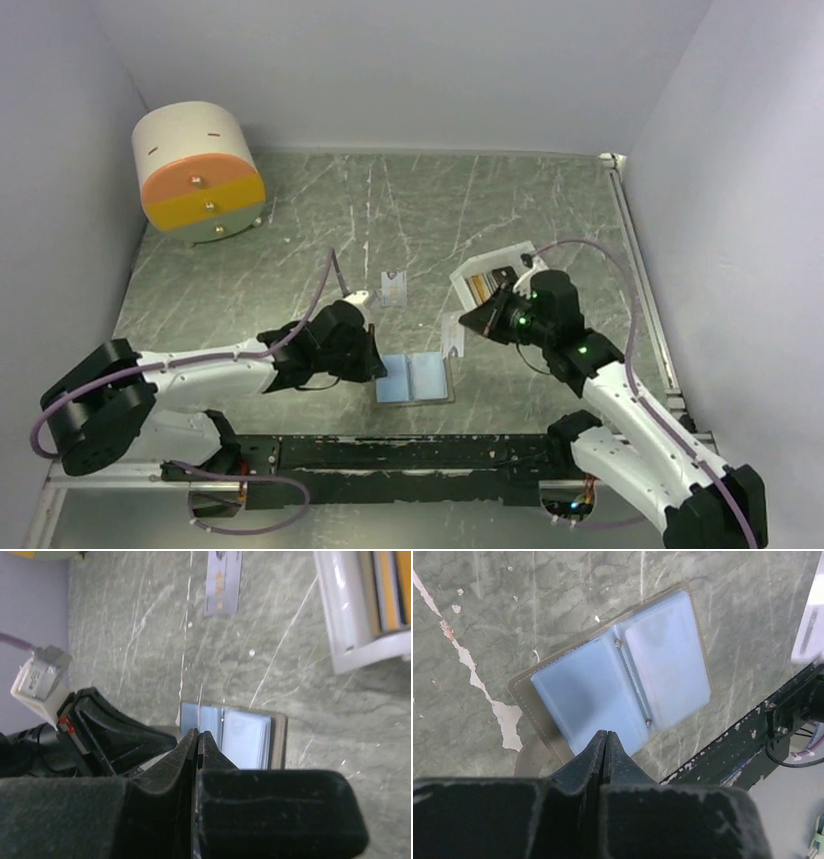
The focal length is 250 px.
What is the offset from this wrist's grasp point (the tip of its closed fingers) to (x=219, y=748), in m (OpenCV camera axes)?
(0.015, 0.038, 0.160)

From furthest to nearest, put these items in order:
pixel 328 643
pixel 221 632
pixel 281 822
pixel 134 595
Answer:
pixel 134 595 → pixel 221 632 → pixel 328 643 → pixel 281 822

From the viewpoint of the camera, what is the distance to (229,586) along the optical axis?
29.4 cm

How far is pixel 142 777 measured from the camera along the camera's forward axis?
78mm

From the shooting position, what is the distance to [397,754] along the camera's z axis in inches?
7.55

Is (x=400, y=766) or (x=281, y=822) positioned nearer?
(x=281, y=822)

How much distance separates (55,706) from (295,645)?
241 millimetres

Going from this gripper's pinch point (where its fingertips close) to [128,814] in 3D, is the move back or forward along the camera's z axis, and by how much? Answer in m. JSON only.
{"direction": "back", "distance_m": 0.115}

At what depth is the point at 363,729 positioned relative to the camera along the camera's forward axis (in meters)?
0.207

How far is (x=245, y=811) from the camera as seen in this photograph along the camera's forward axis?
0.100ft

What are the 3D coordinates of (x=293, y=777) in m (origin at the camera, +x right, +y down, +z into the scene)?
(0.011, 0.010, 0.033)

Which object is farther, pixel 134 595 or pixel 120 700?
pixel 120 700

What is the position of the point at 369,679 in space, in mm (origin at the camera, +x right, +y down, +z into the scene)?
(128, -19, 201)

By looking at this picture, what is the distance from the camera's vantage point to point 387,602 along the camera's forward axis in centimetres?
17.6

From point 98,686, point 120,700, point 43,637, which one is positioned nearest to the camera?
point 120,700

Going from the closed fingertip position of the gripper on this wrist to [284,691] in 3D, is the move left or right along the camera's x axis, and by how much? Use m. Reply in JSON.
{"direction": "right", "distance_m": 0.077}

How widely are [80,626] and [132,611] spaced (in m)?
0.262

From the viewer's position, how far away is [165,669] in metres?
0.392

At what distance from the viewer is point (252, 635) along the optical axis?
0.276m

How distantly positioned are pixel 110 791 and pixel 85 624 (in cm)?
67.6

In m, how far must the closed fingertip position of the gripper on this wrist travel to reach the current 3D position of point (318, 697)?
0.133

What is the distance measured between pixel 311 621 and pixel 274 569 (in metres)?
0.069

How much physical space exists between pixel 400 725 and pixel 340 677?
57mm

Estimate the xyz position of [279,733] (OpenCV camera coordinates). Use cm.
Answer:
(7.2, 3.1, 26.1)

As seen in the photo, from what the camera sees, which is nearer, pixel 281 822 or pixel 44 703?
pixel 281 822

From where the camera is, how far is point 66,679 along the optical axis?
72.6cm

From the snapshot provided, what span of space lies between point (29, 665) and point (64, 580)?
0.602m
